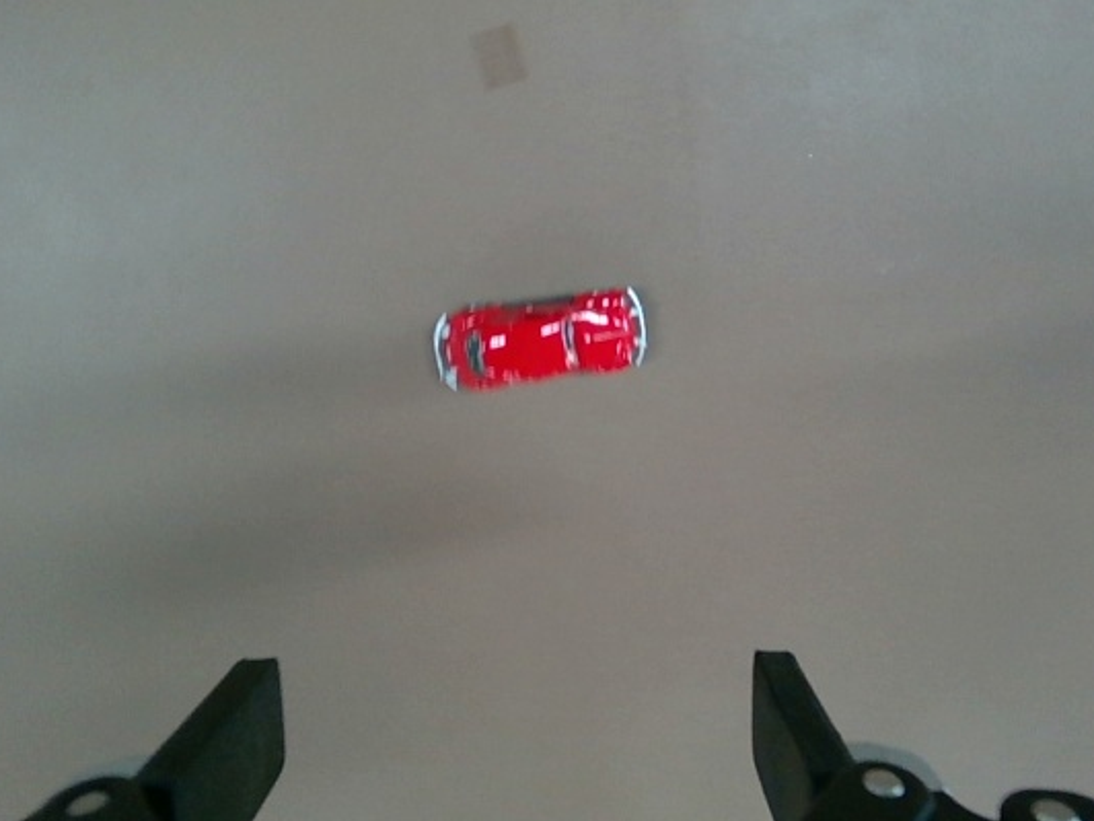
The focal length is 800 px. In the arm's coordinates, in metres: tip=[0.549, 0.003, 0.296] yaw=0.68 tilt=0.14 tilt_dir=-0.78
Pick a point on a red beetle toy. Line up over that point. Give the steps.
Red beetle toy: pixel (539, 338)
Where the gripper would land: (544, 369)
Gap right in the image ~ -0.002 m
Gap up in the image ~ 0.018 m
Image right, in the arm's axes = (cos(yaw), sin(yaw)) = (cos(0.68), sin(0.68)) = (0.778, 0.629)
Image up, in the arm's axes = (-sin(yaw), cos(yaw)) = (-0.629, 0.778)
Move = gap right * image right + gap up * image up = -0.002 * (0.778, 0.629) + 0.018 * (-0.629, 0.778) = (-0.013, 0.013) m
New position = tip + move = (0.549, 0.003) + (-0.013, 0.013) = (0.536, 0.016) m
Length of the move = sqrt((-0.013)**2 + 0.013**2) = 0.018 m
Lined up to begin with (within 0.02 m)? 0.018 < 0.02, so yes
